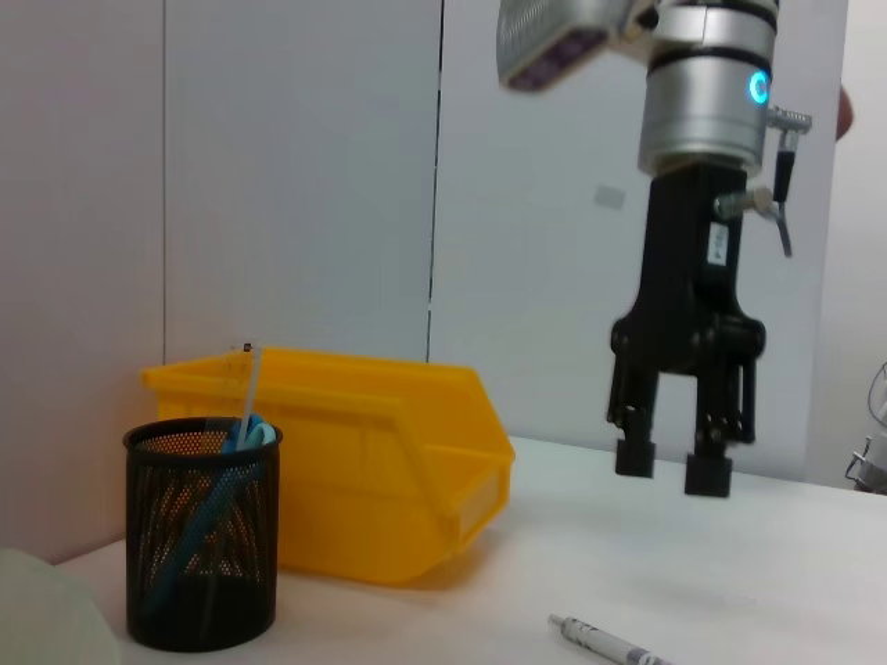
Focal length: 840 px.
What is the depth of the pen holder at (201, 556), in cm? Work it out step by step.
Real span ≈ 7.7 cm
Opposite edges: (126, 534), (277, 531)
Span in the image = √((277 − 126)² + (534 − 531)²) = 151 px
Depth = focal length × real span ÷ span in the image = 840 × 7.7 ÷ 151 = 42.8 cm
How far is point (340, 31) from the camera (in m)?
0.77
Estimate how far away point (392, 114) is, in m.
0.86
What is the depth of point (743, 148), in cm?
42.1
